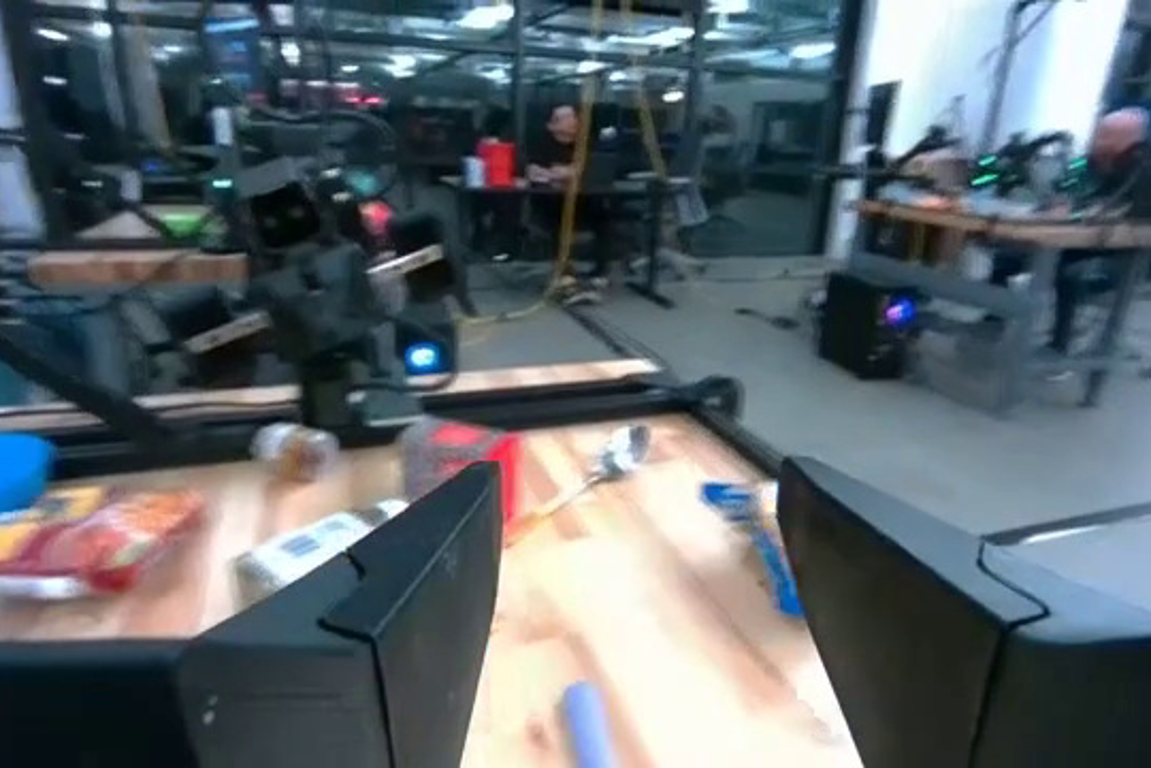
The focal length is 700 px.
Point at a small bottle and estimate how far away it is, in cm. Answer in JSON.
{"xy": [297, 449], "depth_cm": 58.2}
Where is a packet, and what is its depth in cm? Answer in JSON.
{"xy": [73, 547], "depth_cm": 41.2}
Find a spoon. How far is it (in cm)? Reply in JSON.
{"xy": [623, 455], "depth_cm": 61.1}
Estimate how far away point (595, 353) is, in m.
3.719
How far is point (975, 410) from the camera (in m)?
3.197
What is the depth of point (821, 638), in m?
0.092
